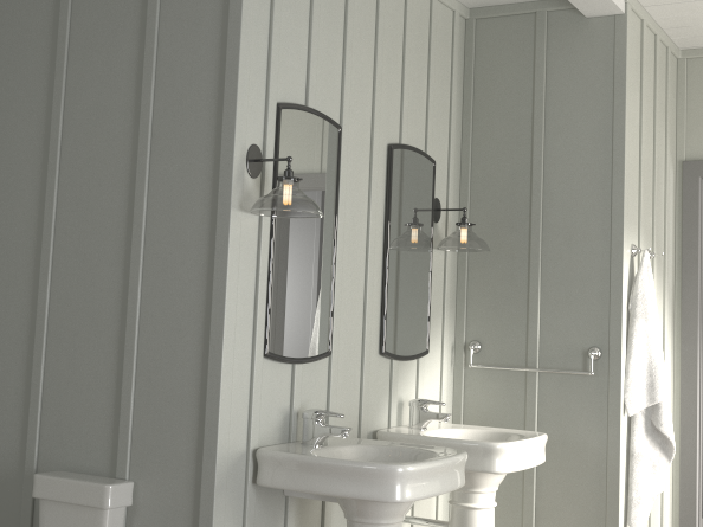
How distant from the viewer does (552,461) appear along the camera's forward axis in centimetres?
450

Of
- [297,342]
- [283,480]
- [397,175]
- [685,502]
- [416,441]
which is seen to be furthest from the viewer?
[685,502]

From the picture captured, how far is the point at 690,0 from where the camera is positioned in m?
4.55

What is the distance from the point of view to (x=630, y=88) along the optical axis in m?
4.53

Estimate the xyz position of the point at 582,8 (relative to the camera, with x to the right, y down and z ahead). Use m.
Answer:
(0.99, -1.09, 4.42)

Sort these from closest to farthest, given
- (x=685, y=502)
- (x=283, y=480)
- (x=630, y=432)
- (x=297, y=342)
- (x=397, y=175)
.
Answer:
(x=283, y=480) < (x=297, y=342) < (x=397, y=175) < (x=630, y=432) < (x=685, y=502)

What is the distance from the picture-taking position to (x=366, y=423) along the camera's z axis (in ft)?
13.1

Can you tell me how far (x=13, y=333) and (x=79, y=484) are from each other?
67cm

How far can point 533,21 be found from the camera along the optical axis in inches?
184

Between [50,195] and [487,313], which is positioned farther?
[487,313]

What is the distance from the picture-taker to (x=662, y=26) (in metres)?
4.96

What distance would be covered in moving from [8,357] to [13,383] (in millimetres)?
93

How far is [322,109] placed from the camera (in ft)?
12.2

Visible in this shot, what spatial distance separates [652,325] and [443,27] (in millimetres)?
1581

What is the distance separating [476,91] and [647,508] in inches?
77.6

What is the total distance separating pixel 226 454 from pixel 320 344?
0.61 metres

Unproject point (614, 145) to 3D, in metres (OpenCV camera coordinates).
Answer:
(1.13, -0.51, 4.45)

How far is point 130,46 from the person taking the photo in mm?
3497

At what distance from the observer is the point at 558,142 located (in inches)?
180

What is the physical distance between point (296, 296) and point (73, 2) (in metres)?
1.30

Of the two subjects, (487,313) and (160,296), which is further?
(487,313)

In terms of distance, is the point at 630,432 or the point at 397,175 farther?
the point at 630,432

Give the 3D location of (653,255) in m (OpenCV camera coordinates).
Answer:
(1.38, -0.04, 4.75)
